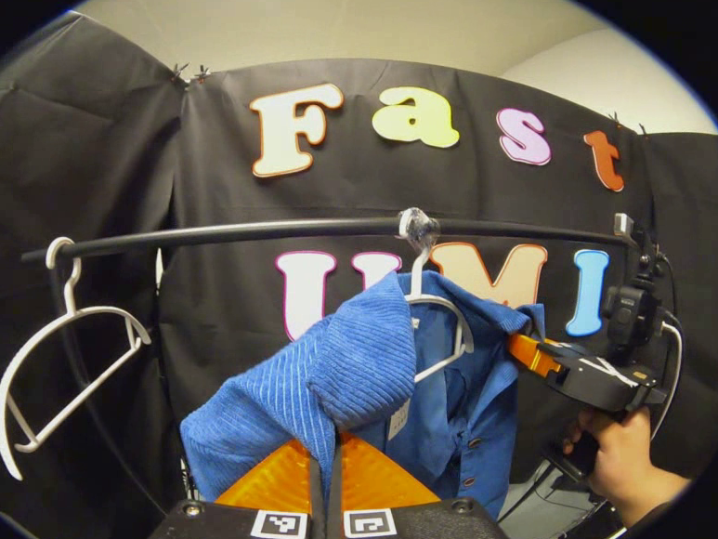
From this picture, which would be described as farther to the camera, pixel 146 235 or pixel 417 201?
pixel 417 201

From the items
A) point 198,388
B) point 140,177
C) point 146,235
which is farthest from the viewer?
point 198,388

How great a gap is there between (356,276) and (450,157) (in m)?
0.427

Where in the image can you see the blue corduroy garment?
(325, 375)

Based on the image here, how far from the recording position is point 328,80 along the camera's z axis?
26.79 inches

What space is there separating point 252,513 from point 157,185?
2.647ft

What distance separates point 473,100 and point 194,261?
0.937 m

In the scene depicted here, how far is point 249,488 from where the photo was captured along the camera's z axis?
0.069 metres

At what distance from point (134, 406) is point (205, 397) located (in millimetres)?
215

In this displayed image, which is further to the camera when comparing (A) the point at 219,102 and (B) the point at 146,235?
(A) the point at 219,102

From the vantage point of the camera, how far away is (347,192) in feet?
2.347

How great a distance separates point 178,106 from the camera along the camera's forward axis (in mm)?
643

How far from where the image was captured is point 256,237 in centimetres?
23.7

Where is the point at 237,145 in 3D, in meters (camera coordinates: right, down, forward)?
(-0.319, -0.397, 0.703)

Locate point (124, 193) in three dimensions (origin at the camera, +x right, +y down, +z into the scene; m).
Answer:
(-0.517, -0.215, 0.499)

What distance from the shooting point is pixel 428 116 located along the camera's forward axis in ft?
2.217

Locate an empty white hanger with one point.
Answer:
(60,366)

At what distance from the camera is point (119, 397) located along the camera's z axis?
48.9cm

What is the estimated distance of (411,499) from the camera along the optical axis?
0.069 meters
